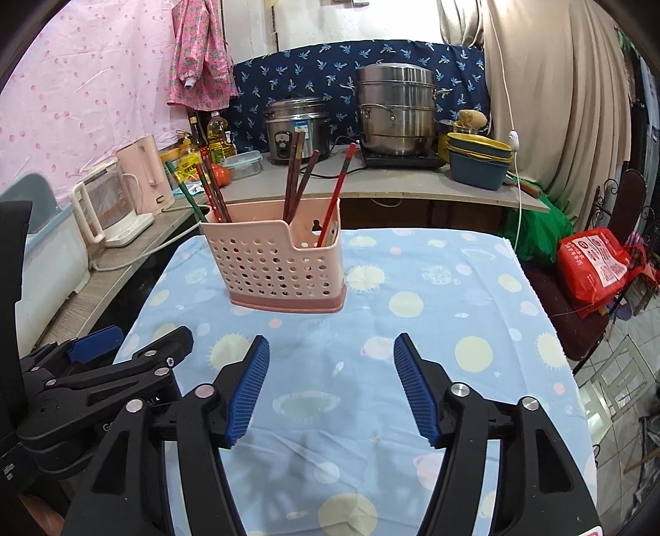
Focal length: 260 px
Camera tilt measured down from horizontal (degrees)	37
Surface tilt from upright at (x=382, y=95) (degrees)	2
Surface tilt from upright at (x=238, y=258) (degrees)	0
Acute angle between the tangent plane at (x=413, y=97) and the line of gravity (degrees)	2
